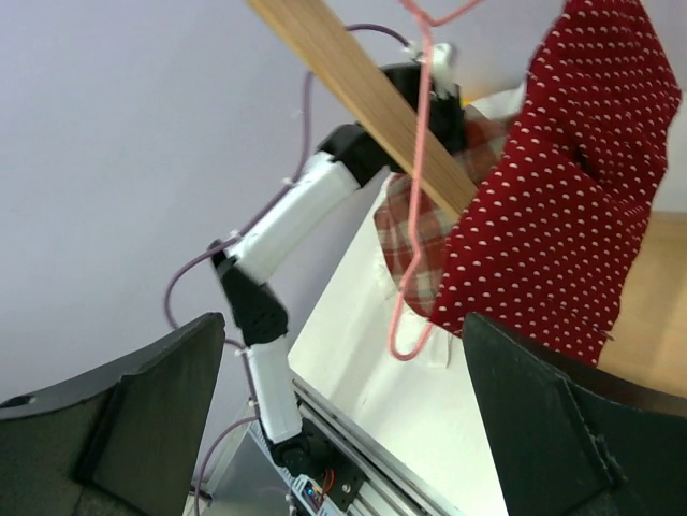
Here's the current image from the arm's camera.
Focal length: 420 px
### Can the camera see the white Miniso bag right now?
No.

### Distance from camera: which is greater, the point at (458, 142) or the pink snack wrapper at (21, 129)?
Not found.

### The red white-dotted garment at (558, 204) or the point at (93, 219), farther from camera?
point at (93, 219)

